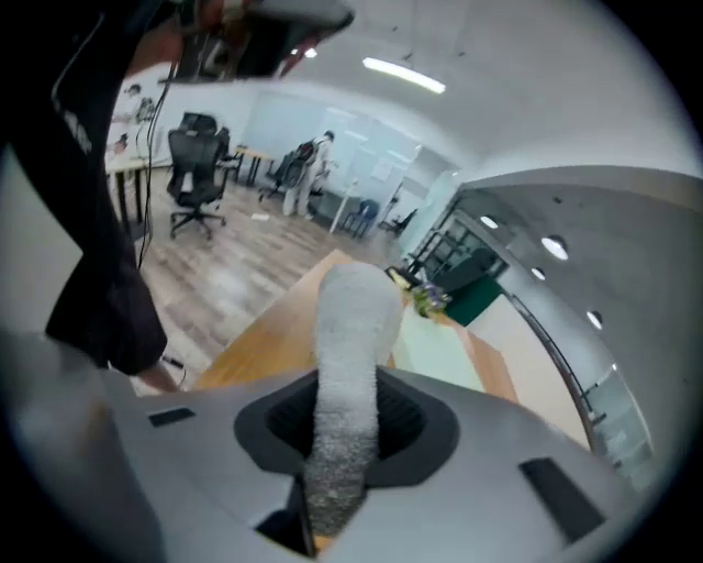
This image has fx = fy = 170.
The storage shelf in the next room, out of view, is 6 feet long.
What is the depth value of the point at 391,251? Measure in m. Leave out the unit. 3.91
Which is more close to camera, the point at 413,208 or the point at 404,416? point at 404,416
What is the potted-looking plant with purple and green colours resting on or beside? The plant is by the far end of the wooden table, next to the pale green surface.
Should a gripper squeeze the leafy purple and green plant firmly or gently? Gently
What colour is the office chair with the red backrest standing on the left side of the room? Black
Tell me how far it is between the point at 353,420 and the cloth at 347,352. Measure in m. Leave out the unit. 0.04
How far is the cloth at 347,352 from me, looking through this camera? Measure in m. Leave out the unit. 0.09
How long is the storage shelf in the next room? The storage shelf in the next room is 6 feet long.
